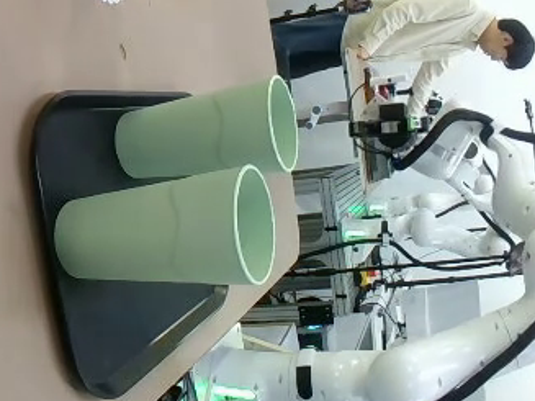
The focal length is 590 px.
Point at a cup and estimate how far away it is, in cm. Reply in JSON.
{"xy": [241, 125], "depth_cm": 48.0}
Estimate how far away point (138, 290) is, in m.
0.589
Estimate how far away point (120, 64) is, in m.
0.595
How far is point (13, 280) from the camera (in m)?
0.407
